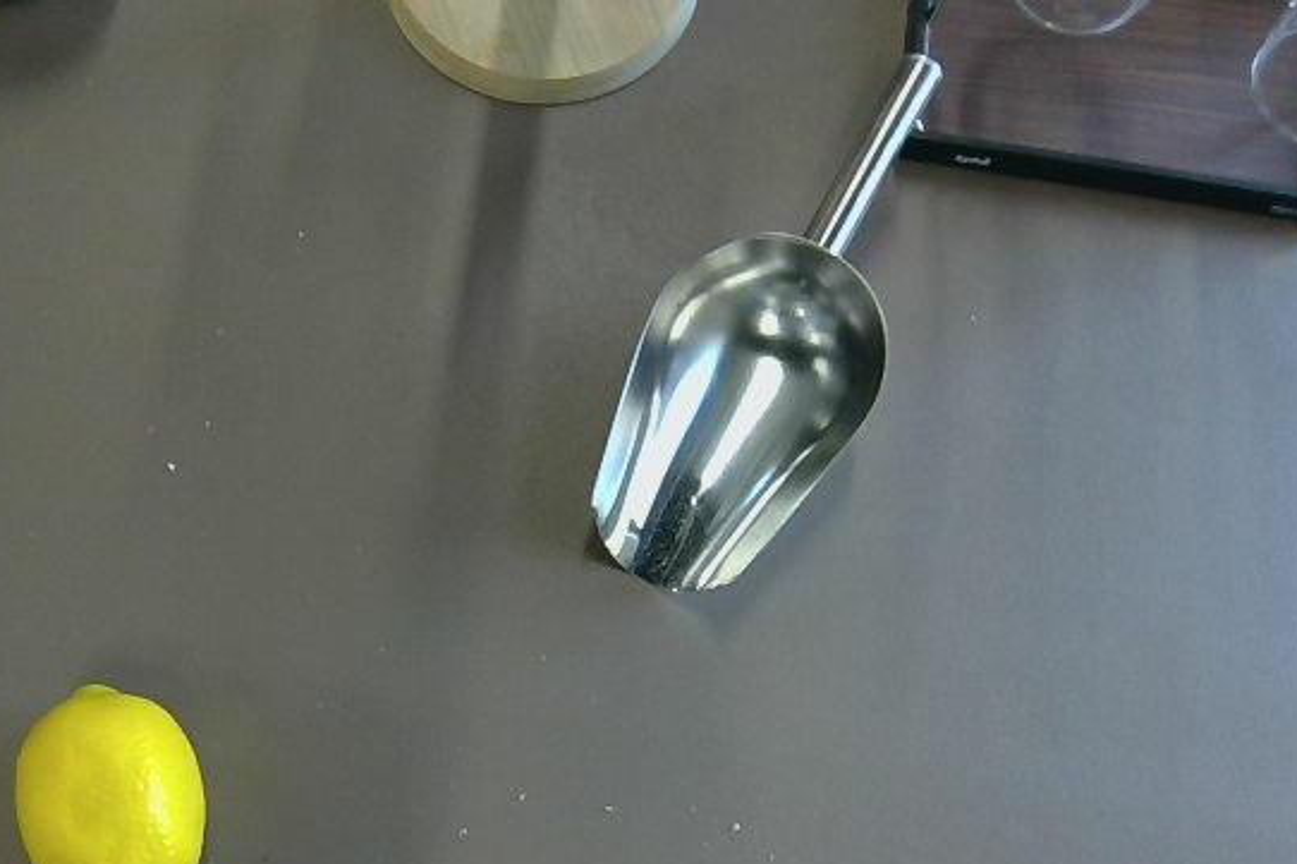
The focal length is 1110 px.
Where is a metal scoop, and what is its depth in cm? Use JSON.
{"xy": [738, 420], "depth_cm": 45.1}
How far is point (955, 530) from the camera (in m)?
0.473
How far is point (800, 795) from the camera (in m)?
0.448
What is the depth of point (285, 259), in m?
0.491
